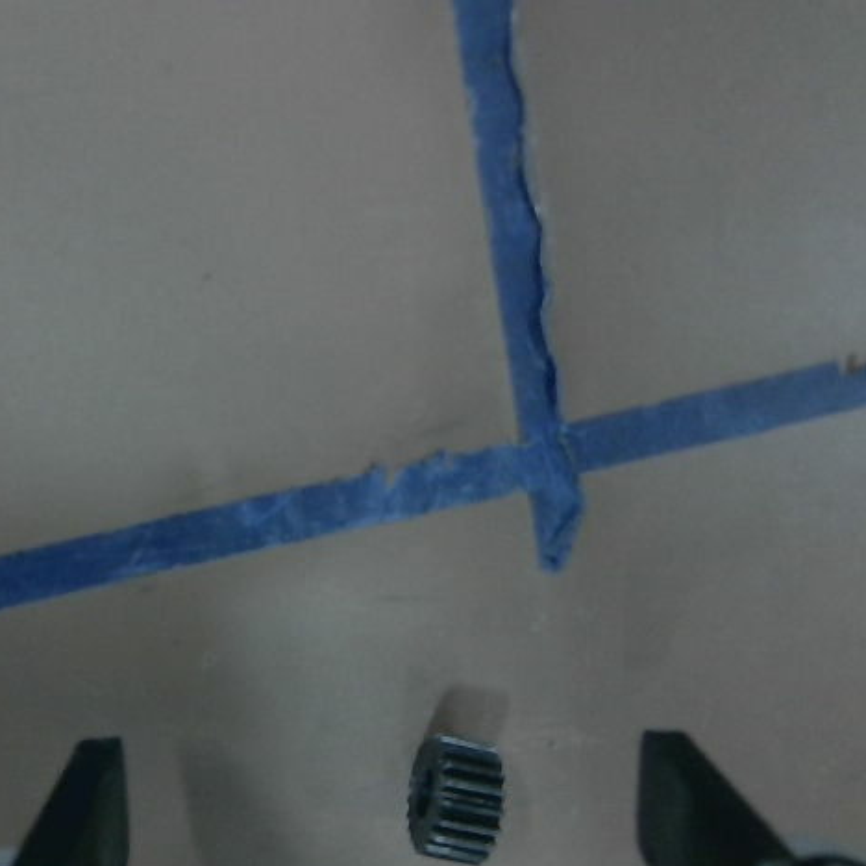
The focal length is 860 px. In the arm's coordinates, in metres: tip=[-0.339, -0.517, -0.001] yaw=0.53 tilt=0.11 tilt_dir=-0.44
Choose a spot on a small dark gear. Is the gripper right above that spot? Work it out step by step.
Small dark gear: pixel (457, 798)
Going straight down, the gripper lands at: (371, 730)
Gap right in the picture ≈ 0.015 m
Gap up in the picture ≈ -0.009 m
Picture right, in the arm's axes = (cos(yaw), sin(yaw)) = (cos(0.53), sin(0.53)) = (0.863, 0.506)
Picture up, in the arm's axes = (-sin(yaw), cos(yaw)) = (-0.506, 0.863)
Move = gap right × picture right + gap up × picture up = 0.015 × (0.863, 0.506) + (-0.009) × (-0.506, 0.863) = (0.017, 0.000) m
New position = tip + move = (-0.339, -0.517) + (0.017, 0.000) = (-0.322, -0.517) m
Distance to move = √(0.017² + 0.000²) = 0.017 m
Lined up (within 0.02 m)? 0.017 < 0.02, so yes
